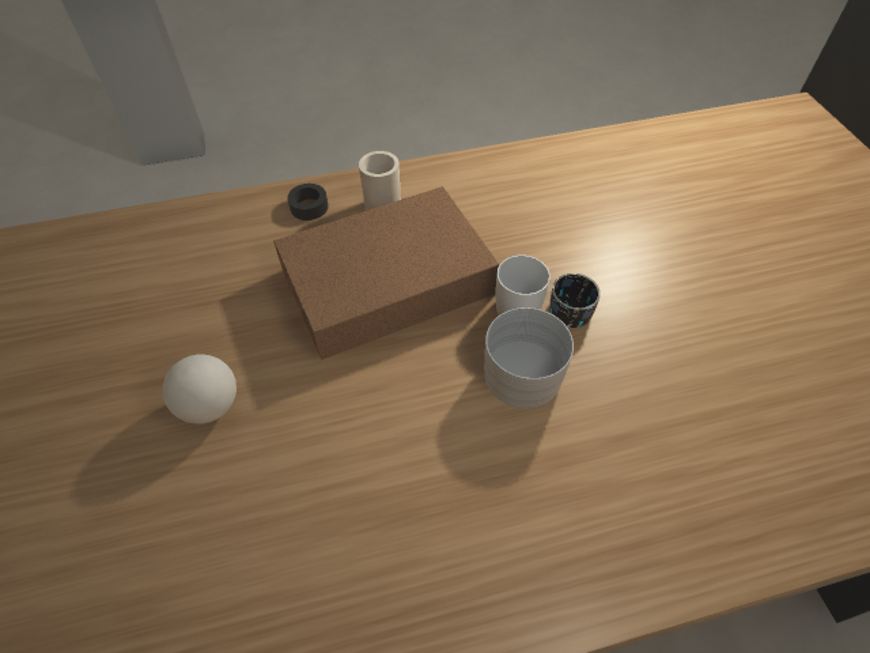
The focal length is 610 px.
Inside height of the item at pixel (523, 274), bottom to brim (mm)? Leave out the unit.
53
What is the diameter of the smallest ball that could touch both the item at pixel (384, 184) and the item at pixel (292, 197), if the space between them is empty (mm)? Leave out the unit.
48
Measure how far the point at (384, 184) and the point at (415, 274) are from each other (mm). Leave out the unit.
142
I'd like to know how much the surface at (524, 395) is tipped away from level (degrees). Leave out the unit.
88
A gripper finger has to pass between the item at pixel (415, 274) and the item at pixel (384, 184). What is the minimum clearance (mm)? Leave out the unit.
24
